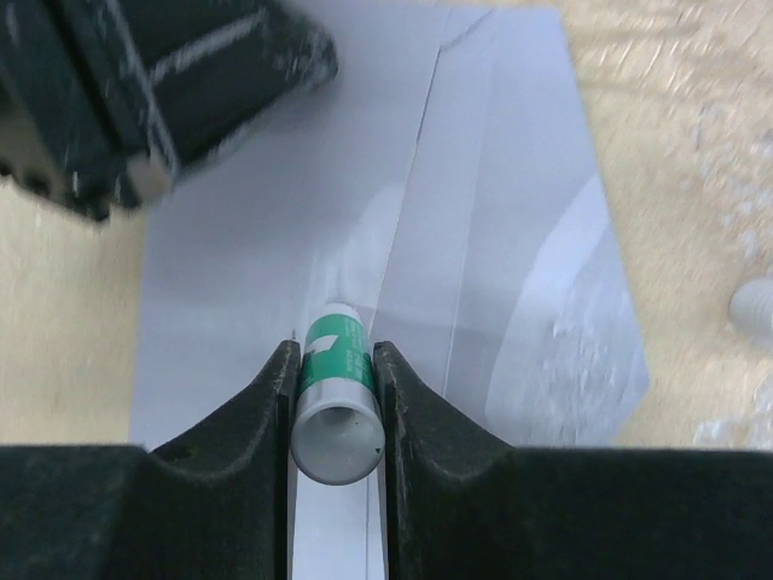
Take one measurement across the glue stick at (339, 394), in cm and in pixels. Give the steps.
True span ≈ 1.7 cm
Edge pixels: (298, 394), (375, 394)
Span in pixels = 375 - 298 = 77 px
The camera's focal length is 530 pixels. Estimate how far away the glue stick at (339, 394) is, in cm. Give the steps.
Depth = focal length * true span / span in pixels = 530 * 1.7 / 77 = 11.7 cm
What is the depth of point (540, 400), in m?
0.179
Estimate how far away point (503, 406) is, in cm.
17.9
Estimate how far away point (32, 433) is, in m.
0.197
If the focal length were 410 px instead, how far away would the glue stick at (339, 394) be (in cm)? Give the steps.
Depth = focal length * true span / span in pixels = 410 * 1.7 / 77 = 9.1 cm
